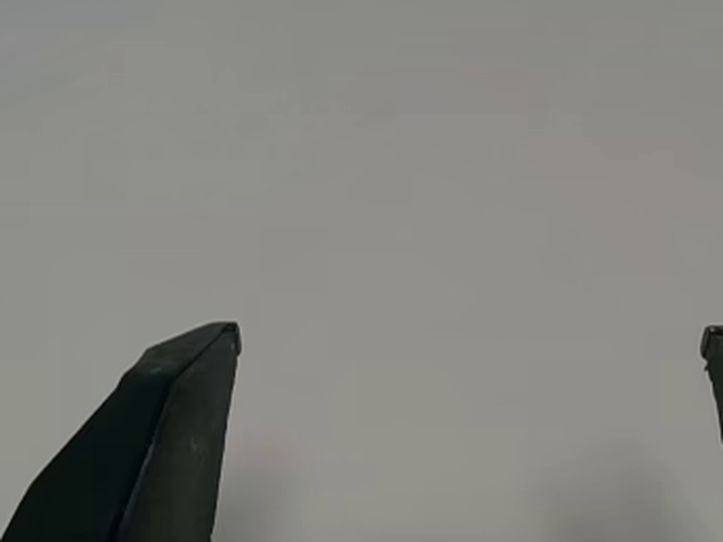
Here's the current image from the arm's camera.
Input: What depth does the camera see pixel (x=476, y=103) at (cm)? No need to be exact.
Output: ~29 centimetres
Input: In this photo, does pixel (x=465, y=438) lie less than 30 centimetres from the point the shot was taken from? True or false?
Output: true
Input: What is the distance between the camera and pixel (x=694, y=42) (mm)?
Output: ~318 millimetres
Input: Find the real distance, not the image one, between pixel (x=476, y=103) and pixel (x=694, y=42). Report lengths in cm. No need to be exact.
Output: ~10 centimetres
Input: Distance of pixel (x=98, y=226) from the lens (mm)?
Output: ~256 millimetres
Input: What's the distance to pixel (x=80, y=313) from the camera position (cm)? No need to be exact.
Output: ~23 centimetres
